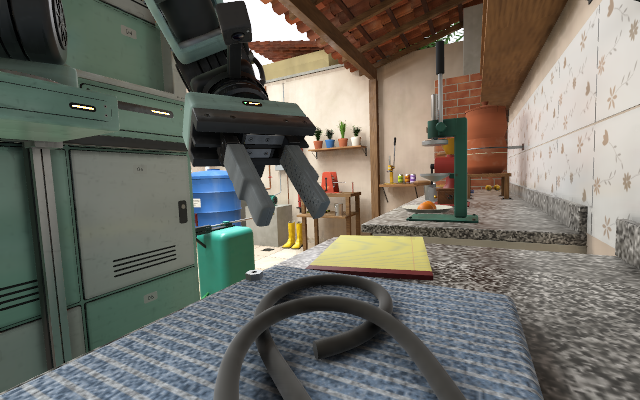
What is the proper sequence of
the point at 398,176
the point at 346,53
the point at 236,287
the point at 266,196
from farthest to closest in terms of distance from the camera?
1. the point at 398,176
2. the point at 346,53
3. the point at 236,287
4. the point at 266,196

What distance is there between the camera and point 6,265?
0.485 m

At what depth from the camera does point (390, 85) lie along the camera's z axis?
3883mm

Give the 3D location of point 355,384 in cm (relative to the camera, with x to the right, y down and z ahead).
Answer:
(2.4, 12.6, 20.3)

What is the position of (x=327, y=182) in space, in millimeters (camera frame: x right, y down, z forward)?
(101, -235, 3985)

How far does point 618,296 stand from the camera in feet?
1.257

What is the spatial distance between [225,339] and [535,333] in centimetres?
30.8

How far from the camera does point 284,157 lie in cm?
27.4

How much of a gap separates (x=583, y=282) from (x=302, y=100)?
4.431m

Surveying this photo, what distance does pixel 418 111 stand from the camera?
3.751m

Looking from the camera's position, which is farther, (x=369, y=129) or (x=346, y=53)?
(x=369, y=129)

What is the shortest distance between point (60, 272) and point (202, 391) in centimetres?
49.5

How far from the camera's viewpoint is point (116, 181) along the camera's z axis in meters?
0.633

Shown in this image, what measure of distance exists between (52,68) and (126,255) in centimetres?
40.0

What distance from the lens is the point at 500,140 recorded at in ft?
5.684

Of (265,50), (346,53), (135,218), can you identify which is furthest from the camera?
(265,50)

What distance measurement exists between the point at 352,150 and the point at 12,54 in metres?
3.959

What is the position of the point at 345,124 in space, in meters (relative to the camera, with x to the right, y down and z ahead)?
(0.351, -1.038, 4.082)

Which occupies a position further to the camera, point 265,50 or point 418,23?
point 265,50

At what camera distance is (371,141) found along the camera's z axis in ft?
12.965

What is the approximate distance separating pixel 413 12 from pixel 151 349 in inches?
144.76

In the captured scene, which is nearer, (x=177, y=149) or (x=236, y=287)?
(x=236, y=287)

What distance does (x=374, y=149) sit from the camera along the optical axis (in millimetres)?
3942
